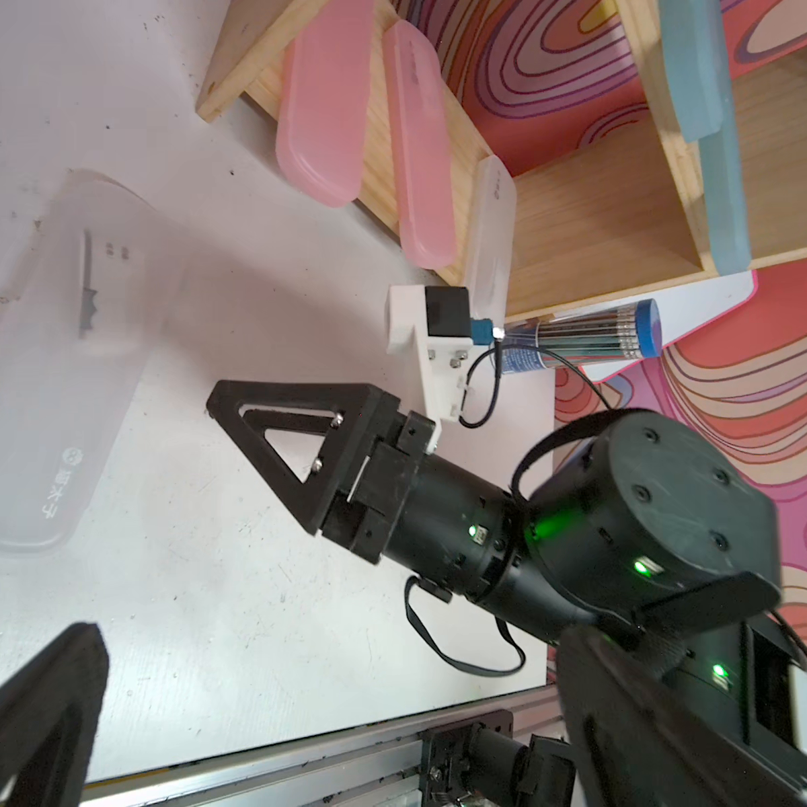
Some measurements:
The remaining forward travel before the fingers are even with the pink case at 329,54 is 14.0 inches.
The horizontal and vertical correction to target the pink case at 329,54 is 0.4 inches left and 5.9 inches up.
